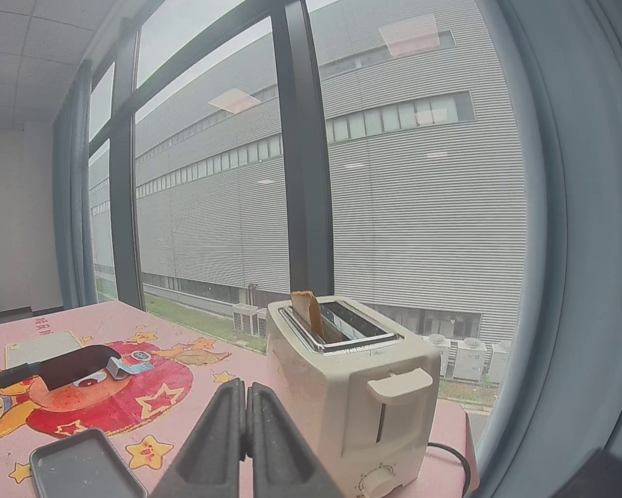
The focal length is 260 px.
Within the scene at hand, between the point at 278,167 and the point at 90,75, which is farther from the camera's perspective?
the point at 90,75

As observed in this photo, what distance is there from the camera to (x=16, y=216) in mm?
1902

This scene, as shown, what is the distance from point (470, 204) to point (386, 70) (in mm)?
442

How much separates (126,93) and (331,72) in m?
1.674

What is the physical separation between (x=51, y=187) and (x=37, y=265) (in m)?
1.108

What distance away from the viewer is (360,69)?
70.5cm

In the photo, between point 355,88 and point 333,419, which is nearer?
point 333,419

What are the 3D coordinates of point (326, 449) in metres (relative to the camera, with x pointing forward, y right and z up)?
(0.172, 0.020, -0.156)

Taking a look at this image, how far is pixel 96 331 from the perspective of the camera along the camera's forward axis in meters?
0.536

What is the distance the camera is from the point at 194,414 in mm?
305

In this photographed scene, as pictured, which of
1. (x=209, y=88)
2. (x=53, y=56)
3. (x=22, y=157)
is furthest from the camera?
(x=22, y=157)

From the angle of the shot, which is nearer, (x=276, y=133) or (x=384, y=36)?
(x=384, y=36)

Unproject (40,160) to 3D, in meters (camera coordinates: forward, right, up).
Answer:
(2.095, -3.533, 1.269)

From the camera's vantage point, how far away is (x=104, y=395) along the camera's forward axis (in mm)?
298

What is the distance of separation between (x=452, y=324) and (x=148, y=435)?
734 millimetres

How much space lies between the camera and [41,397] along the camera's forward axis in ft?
0.782

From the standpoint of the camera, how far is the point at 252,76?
91.1cm

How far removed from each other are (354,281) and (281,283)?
285 mm

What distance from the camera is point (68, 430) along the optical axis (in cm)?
20.0

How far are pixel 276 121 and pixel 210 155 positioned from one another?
0.383 metres

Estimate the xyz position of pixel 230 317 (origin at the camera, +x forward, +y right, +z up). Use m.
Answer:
(1.092, -0.356, -0.313)

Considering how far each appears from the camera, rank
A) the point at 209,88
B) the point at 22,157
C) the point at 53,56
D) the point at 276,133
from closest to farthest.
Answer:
1. the point at 276,133
2. the point at 209,88
3. the point at 53,56
4. the point at 22,157

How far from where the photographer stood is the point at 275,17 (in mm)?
695
